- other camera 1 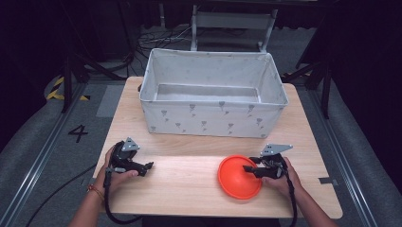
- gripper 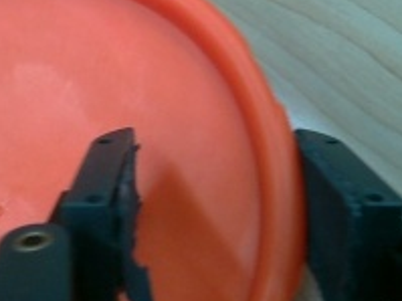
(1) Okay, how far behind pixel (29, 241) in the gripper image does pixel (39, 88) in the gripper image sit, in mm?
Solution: Roughly 49 mm.
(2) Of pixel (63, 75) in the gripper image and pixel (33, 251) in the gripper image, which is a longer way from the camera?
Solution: Pixel (63, 75) in the gripper image.
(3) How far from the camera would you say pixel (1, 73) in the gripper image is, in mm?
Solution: Roughly 119 mm.
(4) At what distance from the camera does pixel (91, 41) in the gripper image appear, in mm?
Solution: Roughly 119 mm.
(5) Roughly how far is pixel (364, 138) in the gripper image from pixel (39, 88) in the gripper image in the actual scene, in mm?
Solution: Roughly 88 mm.
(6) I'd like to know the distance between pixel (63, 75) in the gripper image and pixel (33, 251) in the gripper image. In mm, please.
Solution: Roughly 65 mm.
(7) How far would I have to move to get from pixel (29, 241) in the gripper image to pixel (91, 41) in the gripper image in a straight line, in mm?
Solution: Roughly 69 mm.
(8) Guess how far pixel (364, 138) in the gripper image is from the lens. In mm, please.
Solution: Roughly 118 mm.
